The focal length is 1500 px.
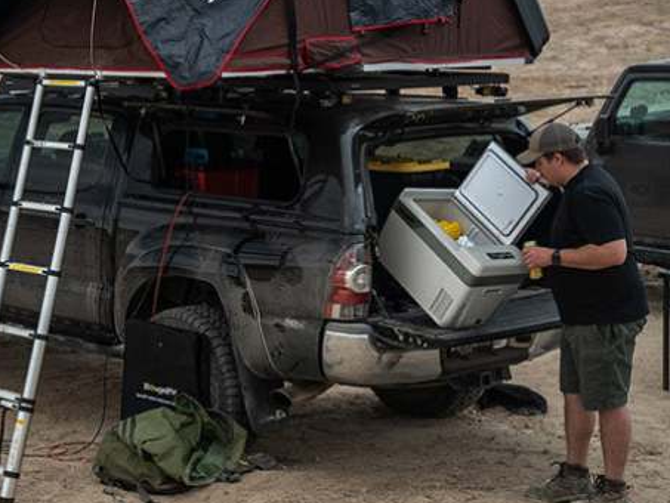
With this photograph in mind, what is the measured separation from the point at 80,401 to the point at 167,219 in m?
1.74

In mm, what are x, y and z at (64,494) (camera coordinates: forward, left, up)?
(6952, 1248, -1122)

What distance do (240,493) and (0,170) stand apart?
264 centimetres

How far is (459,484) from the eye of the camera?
714 centimetres

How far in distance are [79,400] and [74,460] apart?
4.01 feet

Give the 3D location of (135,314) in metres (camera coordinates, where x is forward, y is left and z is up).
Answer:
(7.60, 1.01, -0.32)

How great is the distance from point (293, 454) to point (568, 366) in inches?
64.3

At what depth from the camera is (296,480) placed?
282 inches

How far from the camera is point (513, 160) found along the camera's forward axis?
7.11 meters

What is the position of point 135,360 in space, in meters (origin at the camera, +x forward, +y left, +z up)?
(7.37, 0.98, -0.53)

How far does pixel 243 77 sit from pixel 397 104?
29.9 inches

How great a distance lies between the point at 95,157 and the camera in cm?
795

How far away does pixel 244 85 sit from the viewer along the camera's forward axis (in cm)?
742

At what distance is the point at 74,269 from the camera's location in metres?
7.87

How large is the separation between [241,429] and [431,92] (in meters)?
13.0

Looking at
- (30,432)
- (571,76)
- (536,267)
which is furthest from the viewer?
(571,76)

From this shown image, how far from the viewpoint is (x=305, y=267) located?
6.78 metres

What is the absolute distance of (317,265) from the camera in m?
6.74

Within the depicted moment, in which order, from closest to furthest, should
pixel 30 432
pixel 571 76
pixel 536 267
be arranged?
pixel 536 267
pixel 30 432
pixel 571 76

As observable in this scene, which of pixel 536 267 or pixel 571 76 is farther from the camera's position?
pixel 571 76

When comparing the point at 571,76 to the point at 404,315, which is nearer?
the point at 404,315

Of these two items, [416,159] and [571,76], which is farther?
[571,76]

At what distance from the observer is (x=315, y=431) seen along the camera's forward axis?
8.15 metres
